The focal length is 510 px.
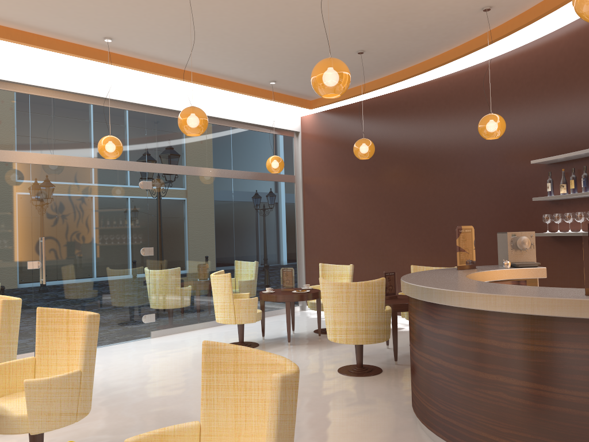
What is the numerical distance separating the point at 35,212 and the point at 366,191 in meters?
5.15

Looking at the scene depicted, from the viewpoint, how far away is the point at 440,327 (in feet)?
11.1

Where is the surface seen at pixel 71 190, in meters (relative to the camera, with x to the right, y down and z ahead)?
(-3.02, -0.41, 6.90)

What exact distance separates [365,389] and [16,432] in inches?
116

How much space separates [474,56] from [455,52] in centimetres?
29

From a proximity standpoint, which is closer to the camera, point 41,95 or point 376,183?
point 41,95

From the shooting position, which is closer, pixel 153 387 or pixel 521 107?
pixel 153 387

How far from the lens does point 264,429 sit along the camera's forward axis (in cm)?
209

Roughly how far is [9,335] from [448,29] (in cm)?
590

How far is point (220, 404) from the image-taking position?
2218 mm

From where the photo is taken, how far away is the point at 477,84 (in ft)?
23.6

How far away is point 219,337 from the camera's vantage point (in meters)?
7.55

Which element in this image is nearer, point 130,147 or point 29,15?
point 29,15

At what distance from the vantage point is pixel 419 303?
12.1 ft

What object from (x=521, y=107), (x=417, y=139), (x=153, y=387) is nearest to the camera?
(x=153, y=387)

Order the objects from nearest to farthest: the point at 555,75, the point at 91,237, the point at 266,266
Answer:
1. the point at 555,75
2. the point at 91,237
3. the point at 266,266

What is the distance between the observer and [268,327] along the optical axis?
823 cm

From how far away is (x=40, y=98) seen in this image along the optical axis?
6.67 m

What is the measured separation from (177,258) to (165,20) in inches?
143

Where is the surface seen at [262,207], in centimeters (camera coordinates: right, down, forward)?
(-58, -25, 935)

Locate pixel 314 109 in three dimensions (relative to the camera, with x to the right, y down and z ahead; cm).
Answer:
(39, -214, 982)

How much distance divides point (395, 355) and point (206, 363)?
3844mm

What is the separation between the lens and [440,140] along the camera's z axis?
25.4ft
